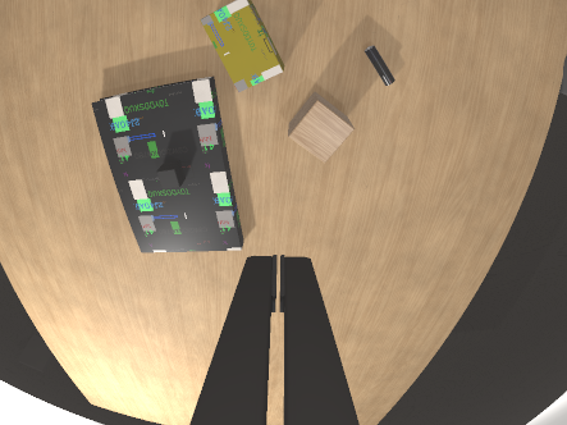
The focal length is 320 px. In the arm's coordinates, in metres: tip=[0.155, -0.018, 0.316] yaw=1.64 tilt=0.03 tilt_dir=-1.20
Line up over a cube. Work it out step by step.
Cube: at (319, 127)
Going straight down, the gripper lands at: (289, 78)
Error right in the picture: about 0.034 m
Error up in the picture: about -0.044 m
Picture right, in the arm's axes = (cos(yaw), sin(yaw)) = (cos(1.64), sin(1.64)) = (-0.069, 0.998)
Picture up, in the arm's axes = (-sin(yaw), cos(yaw)) = (-0.998, -0.069)
Move = error right * picture right + error up * picture up = 0.034 * (-0.069, 0.998) + (-0.044) * (-0.998, -0.069) = (0.042, 0.037) m
New position = tip + move = (0.155, -0.018) + (0.042, 0.037) = (0.197, 0.019) m
Length of the move = sqrt(0.042^2 + 0.037^2) = 0.056 m
Lined up already (within 0.02 m)? 0.056 >= 0.02, so no
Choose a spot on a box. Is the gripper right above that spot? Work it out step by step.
Box: at (243, 44)
Going straight down, the gripper lands at: (289, 78)
Error right in the picture: about -0.047 m
Error up in the picture: about 0.045 m
Picture right, in the arm's axes = (cos(yaw), sin(yaw)) = (cos(1.64), sin(1.64)) = (-0.069, 0.998)
Picture up, in the arm's axes = (-sin(yaw), cos(yaw)) = (-0.998, -0.069)
Move = error right * picture right + error up * picture up = -0.047 * (-0.069, 0.998) + 0.045 * (-0.998, -0.069) = (-0.042, -0.050) m
New position = tip + move = (0.155, -0.018) + (-0.042, -0.050) = (0.113, -0.068) m
Length of the move = sqrt((-0.042)^2 + (-0.050)^2) = 0.065 m
Lined up (within 0.02 m)? 0.065 >= 0.02, so no
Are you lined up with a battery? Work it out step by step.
Battery: at (379, 65)
Going straight down, the gripper lands at: (289, 78)
Error right in the picture: about 0.105 m
Error up in the picture: about 0.024 m
Picture right, in the arm's axes = (cos(yaw), sin(yaw)) = (cos(1.64), sin(1.64)) = (-0.069, 0.998)
Picture up, in the arm's axes = (-sin(yaw), cos(yaw)) = (-0.998, -0.069)
Move = error right * picture right + error up * picture up = 0.105 * (-0.069, 0.998) + 0.024 * (-0.998, -0.069) = (-0.031, 0.103) m
New position = tip + move = (0.155, -0.018) + (-0.031, 0.103) = (0.124, 0.085) m
Length of the move = sqrt((-0.031)^2 + 0.103^2) = 0.108 m
Lined up (within 0.02 m)? 0.108 >= 0.02, so no
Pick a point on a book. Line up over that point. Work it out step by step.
Book: at (170, 138)
Going straight down, the gripper lands at: (289, 78)
Error right in the picture: about -0.148 m
Error up in the picture: about -0.070 m
Picture right, in the arm's axes = (cos(yaw), sin(yaw)) = (cos(1.64), sin(1.64)) = (-0.069, 0.998)
Picture up, in the arm's axes = (-sin(yaw), cos(yaw)) = (-0.998, -0.069)
Move = error right * picture right + error up * picture up = -0.148 * (-0.069, 0.998) + (-0.070) * (-0.998, -0.069) = (0.080, -0.143) m
New position = tip + move = (0.155, -0.018) + (0.080, -0.143) = (0.235, -0.161) m
Length of the move = sqrt(0.080^2 + (-0.143)^2) = 0.164 m
Lined up already (within 0.02 m)? 0.164 >= 0.02, so no
